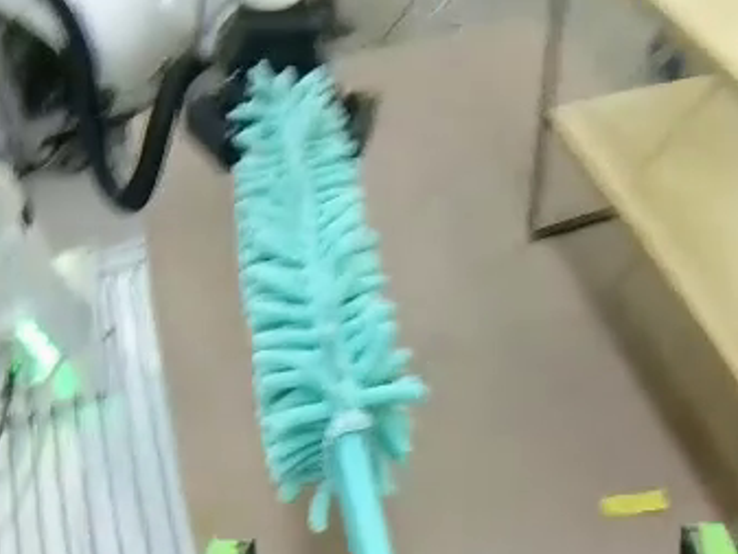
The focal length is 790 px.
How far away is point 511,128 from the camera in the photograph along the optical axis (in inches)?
36.57

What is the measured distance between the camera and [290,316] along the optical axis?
364mm

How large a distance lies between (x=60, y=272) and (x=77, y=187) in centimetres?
146.3

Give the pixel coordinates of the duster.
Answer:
(301, 294)

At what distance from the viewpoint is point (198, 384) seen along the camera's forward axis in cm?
72.7

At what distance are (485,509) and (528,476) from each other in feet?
0.156

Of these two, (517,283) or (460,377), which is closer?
(460,377)

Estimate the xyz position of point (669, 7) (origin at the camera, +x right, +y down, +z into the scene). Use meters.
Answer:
(0.191, -0.176, 0.465)

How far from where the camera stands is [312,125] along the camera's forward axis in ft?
1.482

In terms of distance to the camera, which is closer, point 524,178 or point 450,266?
point 450,266

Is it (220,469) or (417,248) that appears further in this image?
(417,248)

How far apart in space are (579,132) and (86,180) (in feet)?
6.298

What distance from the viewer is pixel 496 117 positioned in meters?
0.943

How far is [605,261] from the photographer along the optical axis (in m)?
0.780

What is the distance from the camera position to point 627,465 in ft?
2.066

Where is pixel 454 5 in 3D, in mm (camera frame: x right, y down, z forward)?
(296, -976, 2716)

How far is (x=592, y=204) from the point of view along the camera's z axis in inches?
32.74

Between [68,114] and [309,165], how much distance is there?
2088mm
